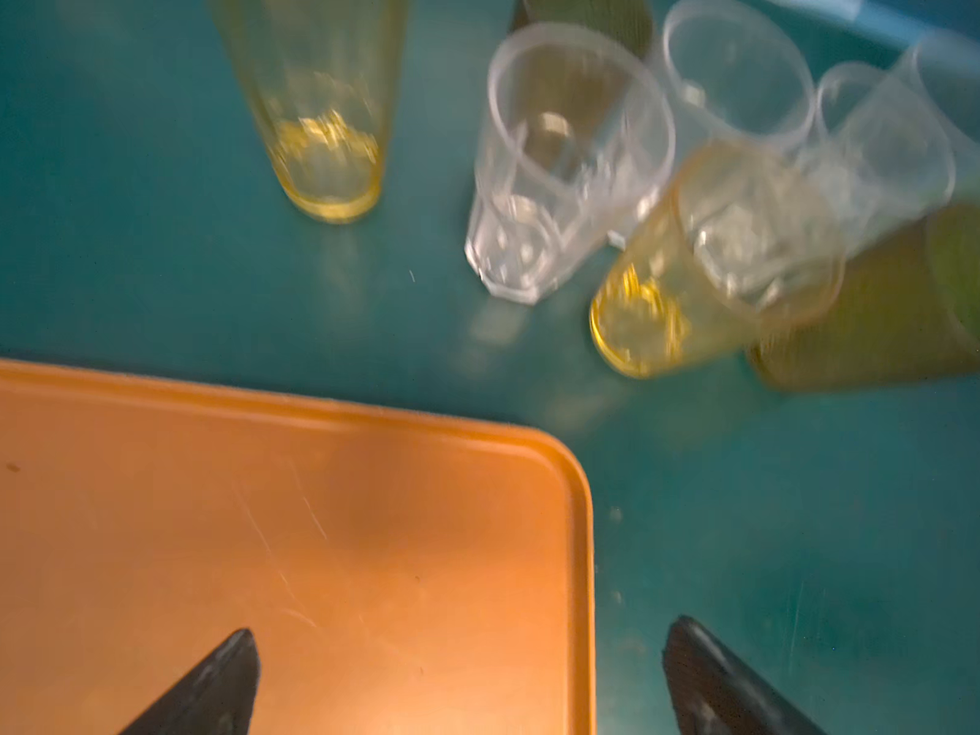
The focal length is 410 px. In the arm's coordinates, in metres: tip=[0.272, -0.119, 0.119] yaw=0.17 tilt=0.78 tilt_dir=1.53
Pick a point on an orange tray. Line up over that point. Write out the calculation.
Orange tray: pixel (109, 519)
Where the gripper would land: (409, 592)
Offset right in the image: about -0.130 m
Offset up in the image: about 0.031 m
Image right, in the arm's axes = (cos(yaw), sin(yaw)) = (cos(0.17), sin(0.17)) = (0.986, 0.169)
Image up, in the arm's axes = (-sin(yaw), cos(yaw)) = (-0.169, 0.986)
Move = offset right * image right + offset up * image up = -0.130 * (0.986, 0.169) + 0.031 * (-0.169, 0.986) = (-0.133, 0.009) m
Goal = tip + move = (0.272, -0.119) + (-0.133, 0.009) = (0.139, -0.110) m
Distance to move = sqrt((-0.133)^2 + 0.009^2) = 0.133 m
Lined up already (within 0.02 m)? 0.133 >= 0.02, so no
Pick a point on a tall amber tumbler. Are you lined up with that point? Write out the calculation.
Tall amber tumbler: pixel (313, 52)
Where the gripper would land: (409, 592)
Offset right in the image: about -0.047 m
Offset up in the image: about 0.174 m
Image right, in the arm's axes = (cos(yaw), sin(yaw)) = (cos(0.17), sin(0.17)) = (0.986, 0.169)
Image up, in the arm's axes = (-sin(yaw), cos(yaw)) = (-0.169, 0.986)
Move = offset right * image right + offset up * image up = -0.047 * (0.986, 0.169) + 0.174 * (-0.169, 0.986) = (-0.076, 0.164) m
Goal = tip + move = (0.272, -0.119) + (-0.076, 0.164) = (0.196, 0.045) m
Distance to move = sqrt((-0.076)^2 + 0.164^2) = 0.181 m
Lined up (within 0.02 m)? 0.181 >= 0.02, so no
